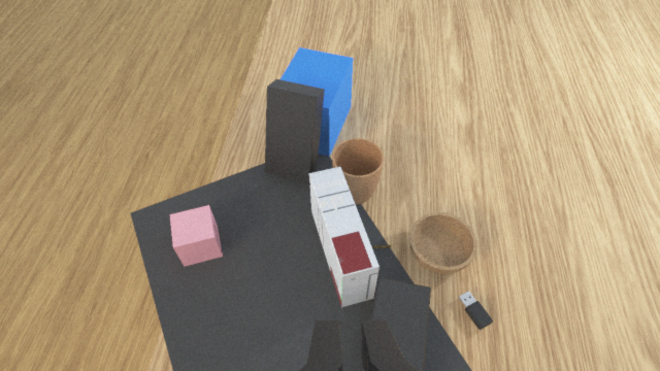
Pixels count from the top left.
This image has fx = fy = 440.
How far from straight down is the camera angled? 37°
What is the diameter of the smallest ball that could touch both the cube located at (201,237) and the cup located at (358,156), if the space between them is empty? 133 mm
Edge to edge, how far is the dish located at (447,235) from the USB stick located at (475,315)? 20 mm
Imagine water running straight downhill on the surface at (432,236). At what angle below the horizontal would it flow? 0°
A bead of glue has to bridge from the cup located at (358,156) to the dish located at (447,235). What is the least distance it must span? 56 mm
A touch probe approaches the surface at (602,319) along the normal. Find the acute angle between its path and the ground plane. 90°
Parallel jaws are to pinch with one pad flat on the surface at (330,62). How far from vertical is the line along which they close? 0°
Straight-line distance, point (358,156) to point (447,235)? 128 mm
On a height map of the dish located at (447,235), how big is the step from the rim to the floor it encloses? 17 mm
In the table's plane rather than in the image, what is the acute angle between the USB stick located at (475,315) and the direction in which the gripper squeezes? 64°
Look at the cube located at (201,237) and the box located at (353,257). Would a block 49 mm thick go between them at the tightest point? yes
